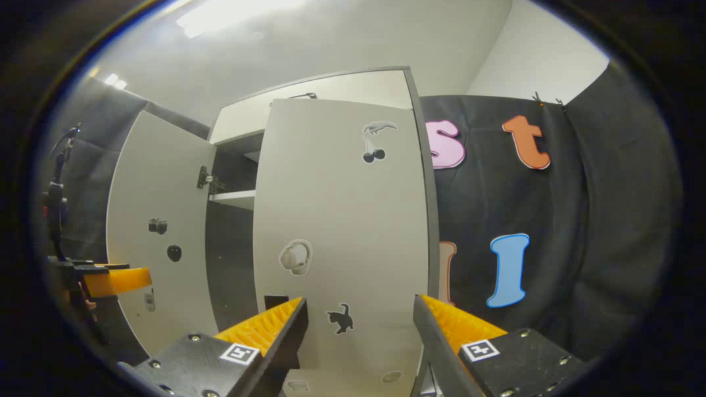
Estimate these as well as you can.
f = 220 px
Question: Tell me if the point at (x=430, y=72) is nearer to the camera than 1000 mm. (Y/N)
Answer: N

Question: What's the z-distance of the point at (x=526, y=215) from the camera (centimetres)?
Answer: Approx. 52.3 cm

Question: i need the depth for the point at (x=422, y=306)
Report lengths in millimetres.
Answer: Approx. 125 mm

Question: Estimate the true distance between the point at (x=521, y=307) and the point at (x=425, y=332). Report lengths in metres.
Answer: Approx. 0.700 m

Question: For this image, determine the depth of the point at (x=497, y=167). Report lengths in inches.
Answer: Approx. 23.4 in

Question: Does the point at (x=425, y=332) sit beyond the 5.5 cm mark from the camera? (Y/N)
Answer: Y

